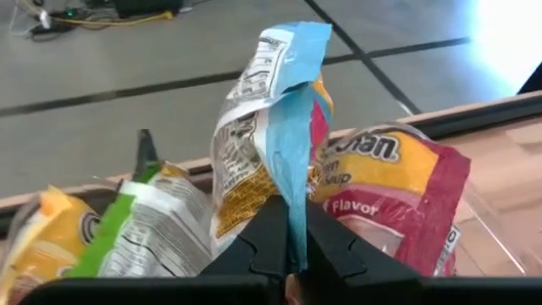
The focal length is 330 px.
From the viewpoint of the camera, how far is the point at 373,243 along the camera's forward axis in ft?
0.49

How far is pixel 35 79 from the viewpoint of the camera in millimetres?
1866

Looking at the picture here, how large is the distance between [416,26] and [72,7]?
261.1cm

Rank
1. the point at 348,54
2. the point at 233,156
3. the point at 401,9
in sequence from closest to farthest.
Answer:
the point at 233,156, the point at 348,54, the point at 401,9

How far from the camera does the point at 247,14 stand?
251.1 centimetres

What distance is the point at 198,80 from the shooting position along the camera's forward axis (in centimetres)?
191.0

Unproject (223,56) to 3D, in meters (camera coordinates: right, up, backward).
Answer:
(-0.303, 0.604, -2.087)

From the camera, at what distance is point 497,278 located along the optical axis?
3.7cm

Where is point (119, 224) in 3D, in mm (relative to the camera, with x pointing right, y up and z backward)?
(-77, -36, -164)

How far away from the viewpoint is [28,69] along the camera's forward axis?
1.94 metres

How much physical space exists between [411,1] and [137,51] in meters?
2.24

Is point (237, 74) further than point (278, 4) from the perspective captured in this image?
No

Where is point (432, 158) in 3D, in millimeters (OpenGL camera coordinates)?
(83, -3, -172)

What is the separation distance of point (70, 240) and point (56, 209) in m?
0.02

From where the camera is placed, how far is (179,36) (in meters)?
2.25

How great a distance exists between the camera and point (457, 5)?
278.2 cm

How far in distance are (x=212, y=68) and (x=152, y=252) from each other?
194.6cm

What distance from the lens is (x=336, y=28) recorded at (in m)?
2.42

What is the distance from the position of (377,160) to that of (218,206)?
95 millimetres

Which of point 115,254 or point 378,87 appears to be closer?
point 115,254

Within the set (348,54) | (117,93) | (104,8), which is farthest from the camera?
(104,8)

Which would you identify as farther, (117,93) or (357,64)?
(357,64)

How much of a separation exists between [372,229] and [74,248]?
5.59 inches
